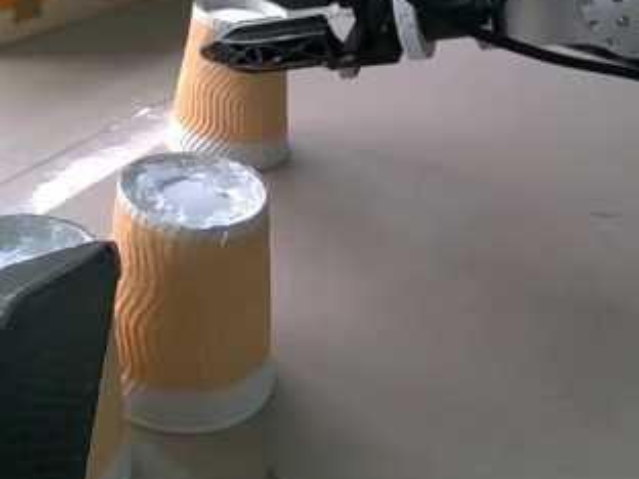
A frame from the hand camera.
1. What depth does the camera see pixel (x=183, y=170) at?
Roughly 28.8 cm.
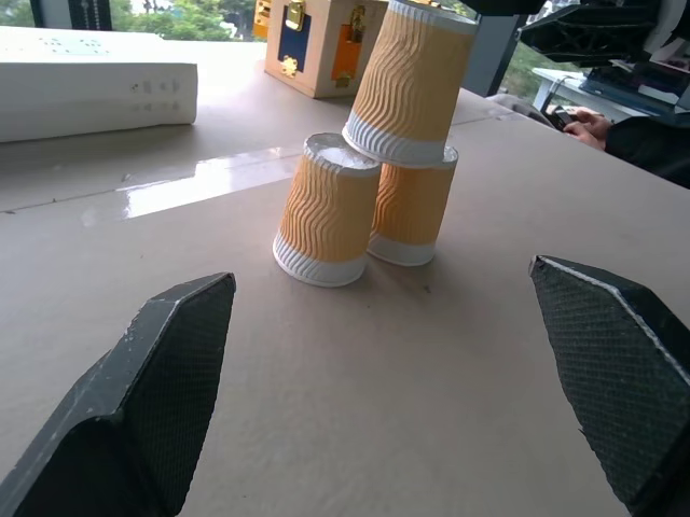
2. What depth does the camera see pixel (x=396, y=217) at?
Roughly 31.3 cm.
